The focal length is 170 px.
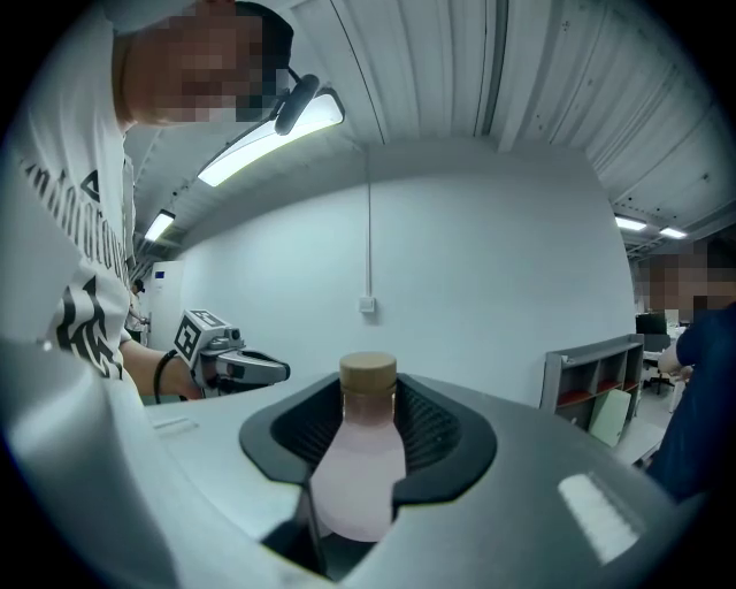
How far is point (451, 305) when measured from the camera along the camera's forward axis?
898 millimetres

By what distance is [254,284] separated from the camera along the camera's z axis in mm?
1338

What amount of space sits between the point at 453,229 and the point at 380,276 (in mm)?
529

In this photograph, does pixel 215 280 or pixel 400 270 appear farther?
pixel 215 280

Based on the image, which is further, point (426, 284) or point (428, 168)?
point (428, 168)

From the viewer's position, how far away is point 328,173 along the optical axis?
129.3 centimetres

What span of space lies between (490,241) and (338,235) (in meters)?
0.97

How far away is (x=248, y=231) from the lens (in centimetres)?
148.1

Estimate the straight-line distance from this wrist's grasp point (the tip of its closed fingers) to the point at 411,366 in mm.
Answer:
910

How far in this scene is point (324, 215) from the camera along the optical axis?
4.007 ft

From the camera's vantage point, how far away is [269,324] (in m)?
1.23

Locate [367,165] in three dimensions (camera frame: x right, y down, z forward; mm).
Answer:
(-17, -992, 1194)

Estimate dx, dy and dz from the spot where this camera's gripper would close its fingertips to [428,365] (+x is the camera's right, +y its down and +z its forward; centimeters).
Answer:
(32.8, 35.2, 77.6)

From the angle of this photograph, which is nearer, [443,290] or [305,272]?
[443,290]

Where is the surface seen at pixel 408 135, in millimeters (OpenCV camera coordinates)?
(313, -1247, 1097)

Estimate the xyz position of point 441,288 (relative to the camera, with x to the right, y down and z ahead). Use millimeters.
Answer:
(397, -17, 927)

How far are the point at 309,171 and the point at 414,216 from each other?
3.565 ft

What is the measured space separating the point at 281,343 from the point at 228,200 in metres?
2.02

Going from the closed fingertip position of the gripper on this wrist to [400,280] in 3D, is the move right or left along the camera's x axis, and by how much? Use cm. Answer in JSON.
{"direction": "right", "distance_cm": 18.7}

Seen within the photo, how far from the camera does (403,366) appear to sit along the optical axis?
36.14 inches

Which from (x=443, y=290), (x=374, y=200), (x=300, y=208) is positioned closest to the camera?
(x=443, y=290)

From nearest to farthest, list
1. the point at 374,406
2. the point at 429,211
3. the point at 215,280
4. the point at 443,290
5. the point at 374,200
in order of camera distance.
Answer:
the point at 374,406 < the point at 443,290 < the point at 429,211 < the point at 374,200 < the point at 215,280

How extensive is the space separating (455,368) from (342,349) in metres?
0.67

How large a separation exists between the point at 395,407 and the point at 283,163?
6.454 feet

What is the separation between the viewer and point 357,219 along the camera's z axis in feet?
3.73

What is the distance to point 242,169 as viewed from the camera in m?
1.30

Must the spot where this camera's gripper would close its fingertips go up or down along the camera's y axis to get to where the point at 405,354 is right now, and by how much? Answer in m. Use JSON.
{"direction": "down", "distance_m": 0.301}
